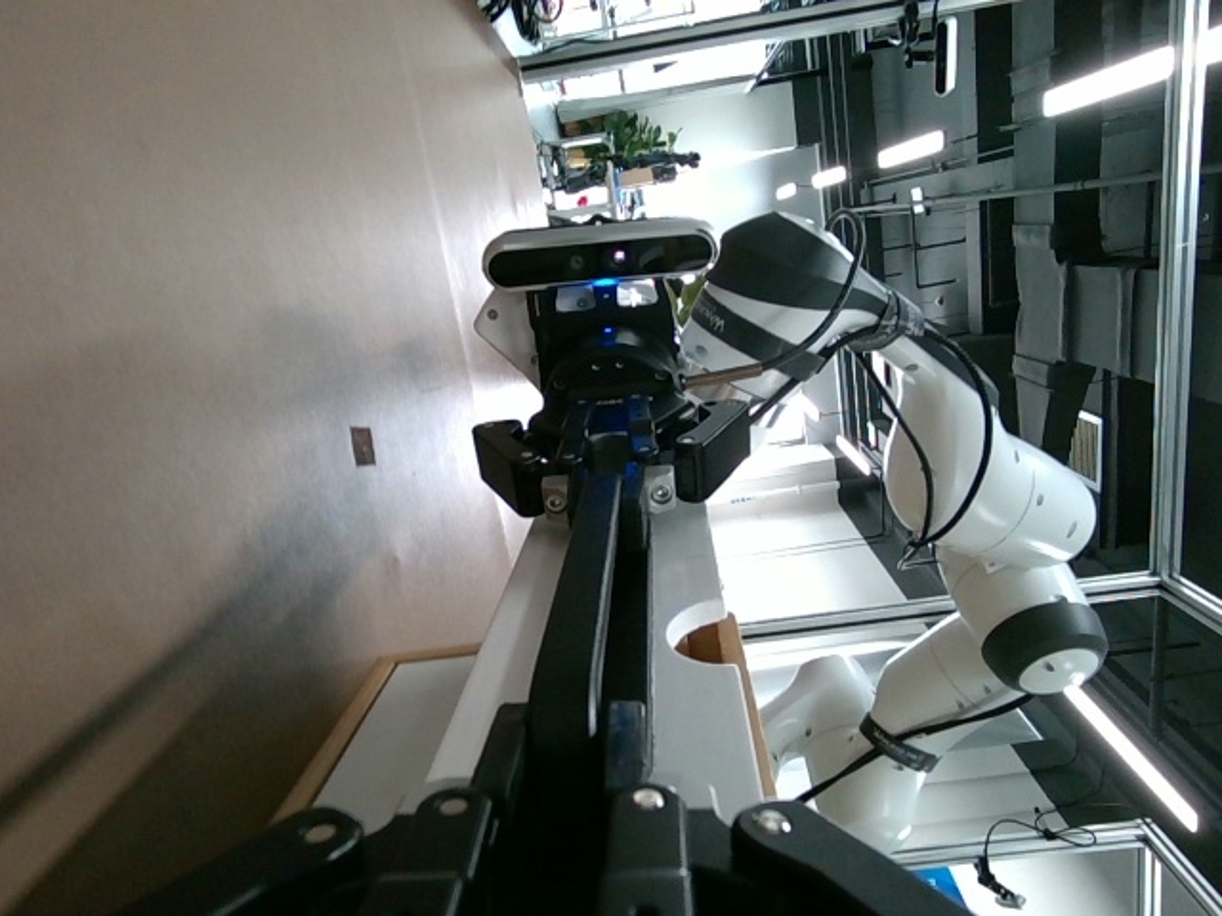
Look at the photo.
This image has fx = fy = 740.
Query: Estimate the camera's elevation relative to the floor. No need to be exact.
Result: 19 centimeters
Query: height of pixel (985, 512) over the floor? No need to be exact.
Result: 43 centimeters
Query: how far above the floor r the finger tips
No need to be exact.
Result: 16 centimeters
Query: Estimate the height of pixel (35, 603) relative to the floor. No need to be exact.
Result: 0 centimeters
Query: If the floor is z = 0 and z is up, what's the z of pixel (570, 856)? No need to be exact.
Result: 16 centimeters
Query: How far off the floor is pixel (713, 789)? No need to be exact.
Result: 19 centimeters
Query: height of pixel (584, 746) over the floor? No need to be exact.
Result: 16 centimeters
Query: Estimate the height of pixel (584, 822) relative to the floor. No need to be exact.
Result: 16 centimeters
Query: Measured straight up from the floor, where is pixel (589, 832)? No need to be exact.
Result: 16 centimeters
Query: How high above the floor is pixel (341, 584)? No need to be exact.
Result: 0 centimeters
